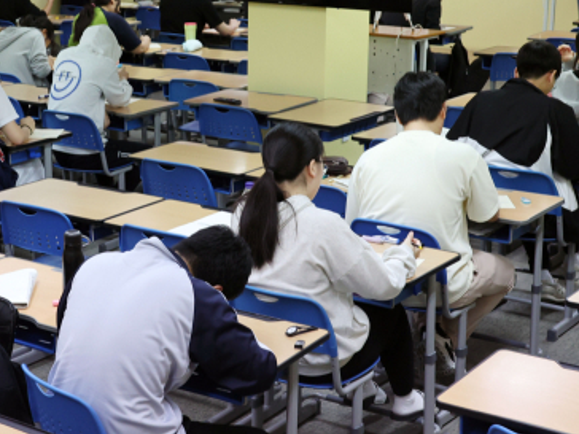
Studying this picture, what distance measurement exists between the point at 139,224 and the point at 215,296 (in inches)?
57.5

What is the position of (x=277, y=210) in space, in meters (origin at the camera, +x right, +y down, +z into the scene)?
(-0.04, -0.02, 3.18)

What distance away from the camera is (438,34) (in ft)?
27.7

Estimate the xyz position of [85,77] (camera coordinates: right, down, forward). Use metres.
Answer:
(-1.25, -0.86, 6.00)

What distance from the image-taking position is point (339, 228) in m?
3.18

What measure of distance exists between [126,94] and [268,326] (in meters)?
3.50

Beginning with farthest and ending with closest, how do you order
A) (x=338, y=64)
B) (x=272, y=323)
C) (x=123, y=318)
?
(x=338, y=64) → (x=272, y=323) → (x=123, y=318)

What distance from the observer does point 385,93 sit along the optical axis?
8.68 m

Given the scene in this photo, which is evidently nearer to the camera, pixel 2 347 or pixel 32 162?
pixel 2 347

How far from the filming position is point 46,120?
591 cm

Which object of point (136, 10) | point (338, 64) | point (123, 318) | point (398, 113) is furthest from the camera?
point (136, 10)

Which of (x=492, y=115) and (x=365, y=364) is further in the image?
(x=492, y=115)

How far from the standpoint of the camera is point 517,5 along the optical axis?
446 inches

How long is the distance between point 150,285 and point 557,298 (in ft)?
9.88

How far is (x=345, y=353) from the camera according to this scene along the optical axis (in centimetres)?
327

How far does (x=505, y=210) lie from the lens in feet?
13.5

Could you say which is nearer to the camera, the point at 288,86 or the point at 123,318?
the point at 123,318

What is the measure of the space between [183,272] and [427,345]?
57.0 inches

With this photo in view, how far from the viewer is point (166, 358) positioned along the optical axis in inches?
97.7

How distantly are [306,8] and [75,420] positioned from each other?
15.0ft

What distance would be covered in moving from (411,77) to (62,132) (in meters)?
2.41

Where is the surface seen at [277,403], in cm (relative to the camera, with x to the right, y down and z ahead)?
(-5, 74, 396)

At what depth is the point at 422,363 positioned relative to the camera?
4.35 m
